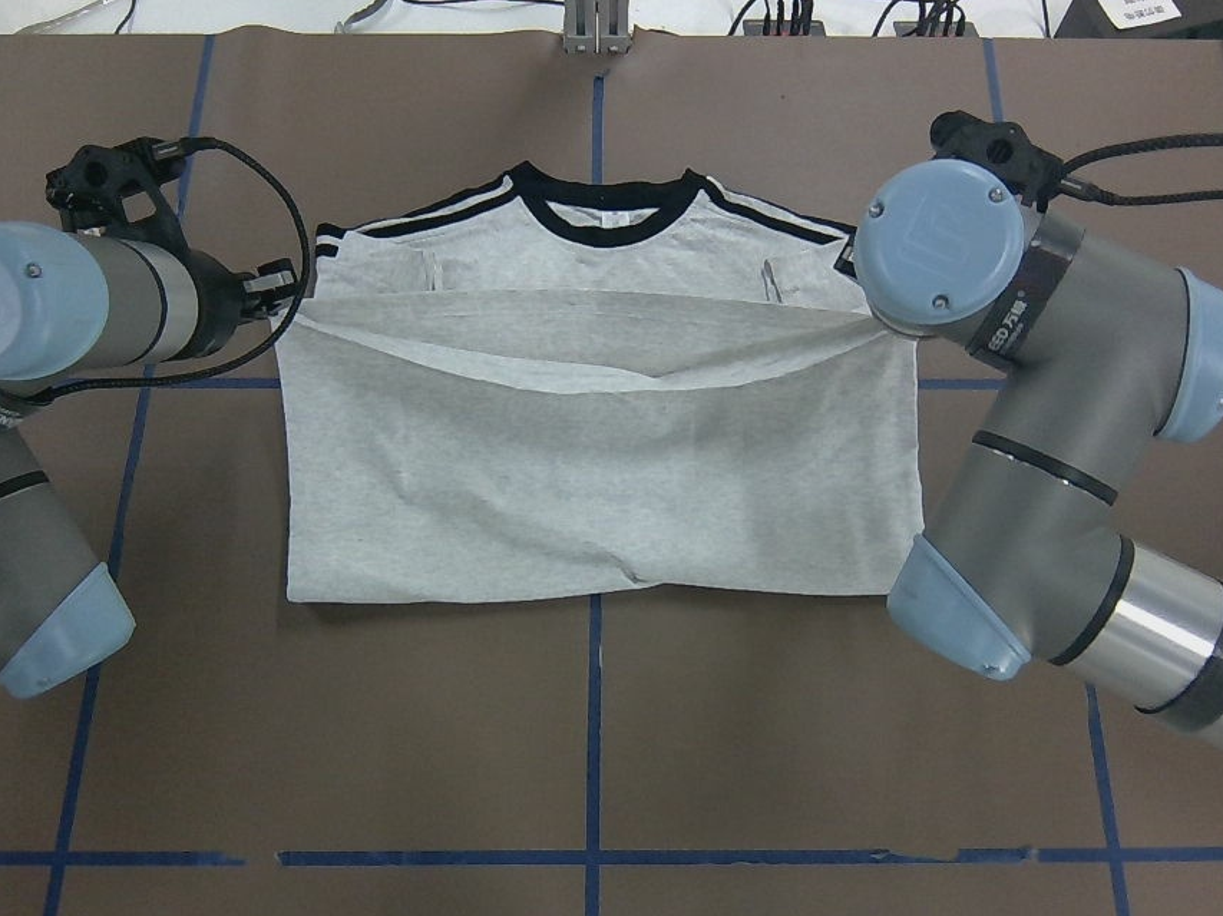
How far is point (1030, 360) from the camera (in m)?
0.497
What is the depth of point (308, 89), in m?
1.013
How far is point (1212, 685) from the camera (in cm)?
47.4
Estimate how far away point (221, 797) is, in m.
0.766
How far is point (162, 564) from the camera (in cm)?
83.1
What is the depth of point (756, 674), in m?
0.808
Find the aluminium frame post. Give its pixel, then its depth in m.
(594, 20), 0.992 m
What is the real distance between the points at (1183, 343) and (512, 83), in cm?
75.4
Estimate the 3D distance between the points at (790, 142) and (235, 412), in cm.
58.8
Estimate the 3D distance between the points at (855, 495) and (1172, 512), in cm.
27.6
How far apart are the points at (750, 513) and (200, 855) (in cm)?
50.6
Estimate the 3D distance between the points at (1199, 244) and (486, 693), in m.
0.790
